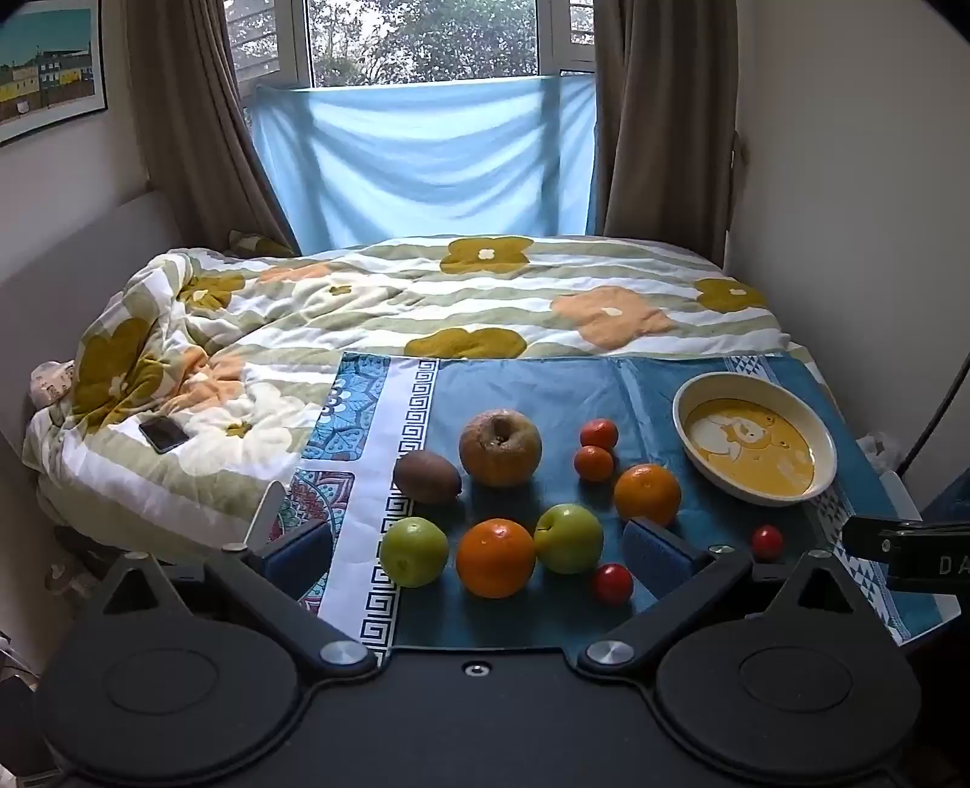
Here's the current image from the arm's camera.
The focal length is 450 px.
Taking the camera as the origin, where is the dark smartphone? Express it as x, y, z in centimetres along x right, y up, z backward. -> (-65.4, -2.8, -77.8)
Using the camera axes x right, y up, z backward, what are the x, y, z coordinates of the green apple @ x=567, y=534 in centimetres? -> (6.8, -8.6, -32.9)
